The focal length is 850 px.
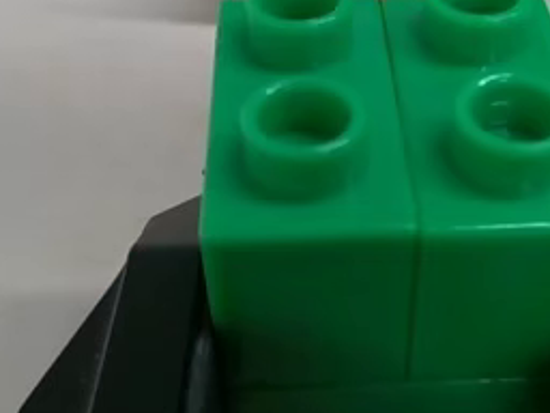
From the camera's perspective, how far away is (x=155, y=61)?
5.16 inches

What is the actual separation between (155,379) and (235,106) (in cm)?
2.5

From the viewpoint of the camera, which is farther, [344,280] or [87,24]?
[87,24]

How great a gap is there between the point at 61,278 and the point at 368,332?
47mm

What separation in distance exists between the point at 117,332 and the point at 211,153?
1.7cm

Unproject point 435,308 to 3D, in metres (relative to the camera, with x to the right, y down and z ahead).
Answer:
(0.013, 0.008, 0.069)

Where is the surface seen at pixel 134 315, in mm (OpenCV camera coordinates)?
(-12, 9, 72)

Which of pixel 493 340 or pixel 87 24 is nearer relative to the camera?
pixel 493 340

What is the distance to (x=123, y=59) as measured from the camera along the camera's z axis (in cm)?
13.2

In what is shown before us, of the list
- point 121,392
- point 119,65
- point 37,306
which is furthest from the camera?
point 119,65

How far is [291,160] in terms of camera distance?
6.5cm

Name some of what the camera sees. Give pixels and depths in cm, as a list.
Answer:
- green cube [404,220]: 6.5 cm

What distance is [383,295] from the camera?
6.8 cm

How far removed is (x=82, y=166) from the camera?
117 mm

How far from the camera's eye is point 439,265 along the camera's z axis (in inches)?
2.59

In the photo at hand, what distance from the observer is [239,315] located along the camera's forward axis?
70 millimetres

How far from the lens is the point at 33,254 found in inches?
4.19
